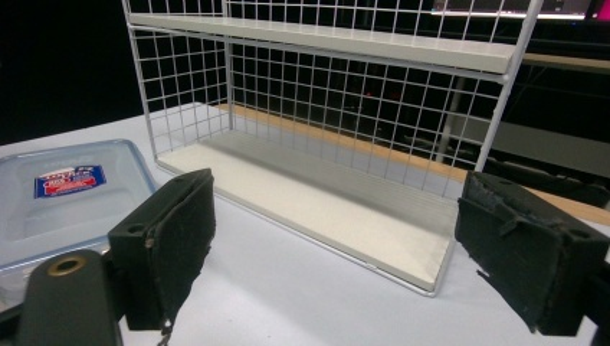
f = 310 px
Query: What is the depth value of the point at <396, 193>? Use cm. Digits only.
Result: 39.8
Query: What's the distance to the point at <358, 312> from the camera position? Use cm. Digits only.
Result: 25.6
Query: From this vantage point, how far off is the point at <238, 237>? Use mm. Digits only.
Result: 330
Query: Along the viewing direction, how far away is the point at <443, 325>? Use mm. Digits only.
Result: 248
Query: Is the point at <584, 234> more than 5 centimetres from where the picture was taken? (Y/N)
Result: Y
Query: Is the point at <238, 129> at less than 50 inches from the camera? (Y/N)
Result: Y
